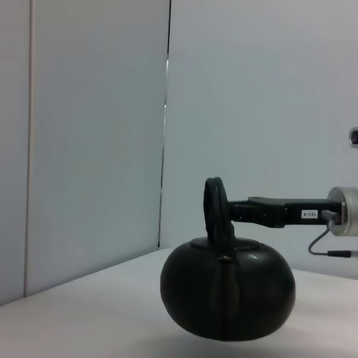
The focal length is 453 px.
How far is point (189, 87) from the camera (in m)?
0.95
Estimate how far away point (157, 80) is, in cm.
92.9
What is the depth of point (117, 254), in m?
0.85
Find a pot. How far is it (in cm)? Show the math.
Location: (227, 290)
Endpoints: (168, 313), (257, 242)
Span in the image = sqrt((257 - 168)**2 + (313 - 242)**2) = 114 px
Real span ~ 10.9 cm
Depth = focal length * real span / span in the image = 453 * 10.9 / 114 = 43.3 cm
